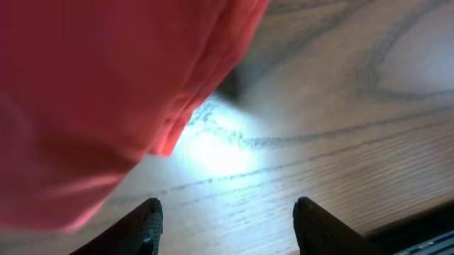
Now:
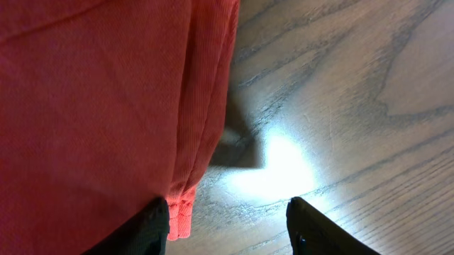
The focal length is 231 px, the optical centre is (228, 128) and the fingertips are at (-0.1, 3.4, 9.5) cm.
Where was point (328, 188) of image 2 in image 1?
[310, 138]
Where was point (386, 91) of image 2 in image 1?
[382, 64]
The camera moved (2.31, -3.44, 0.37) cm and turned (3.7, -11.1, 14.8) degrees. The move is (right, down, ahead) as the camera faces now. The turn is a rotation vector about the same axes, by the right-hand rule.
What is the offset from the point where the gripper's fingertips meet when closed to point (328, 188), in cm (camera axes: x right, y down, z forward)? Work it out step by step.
In image 1: (310, 138)
Lens distortion: small
With the camera's turn undone = (310, 138) rotated by (-3.7, 11.1, -14.8) degrees = (366, 125)
Disparity in y = 125 - 188 = -63 px
Pixels from centre = 125 - 128 = -3 px
Depth = (focal length * move down - pixels from centre * move ahead) / disparity = (231 * (-3.44) - (-3) * 0.37) / (-63) = (-794.64 - (-1.11)) / (-63) = -793.53 / (-63) = 12.6 cm
Right of the camera = (x - centre x) * depth / focal length = (328 - 228) * 12.6 / 231 = 5.5 cm
Down from the camera = (y - centre y) * depth / focal length = (188 - 128) * 12.6 / 231 = 3.3 cm
Offset = (right, down, depth) - fingertips = (5.5, 3.3, 12.6) - (-0.1, 3.4, 9.5) = (5.6, -0.1, 3.1) cm
Between the fingers? no
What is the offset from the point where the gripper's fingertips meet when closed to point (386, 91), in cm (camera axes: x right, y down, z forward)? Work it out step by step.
In image 1: (382, 64)
Lens distortion: small
With the camera's turn undone = (382, 64) rotated by (-3.7, 11.1, -14.8) degrees = (428, 23)
Disparity in y = 23 - 91 = -68 px
Pixels from centre = 23 - 128 = -105 px
Depth = (focal length * move down - pixels from centre * move ahead) / disparity = (231 * (-3.44) - (-105) * 0.37) / (-68) = (-794.64 - (-38.85)) / (-68) = -755.79 / (-68) = 11.1 cm
Right of the camera = (x - centre x) * depth / focal length = (386 - 228) * 11.1 / 231 = 7.6 cm
Down from the camera = (y - centre y) * depth / focal length = (91 - 128) * 11.1 / 231 = -1.8 cm
Offset = (right, down, depth) - fingertips = (7.6, -1.8, 11.1) - (-0.1, 3.4, 9.5) = (7.7, -5.2, 1.6) cm
Between the fingers? no
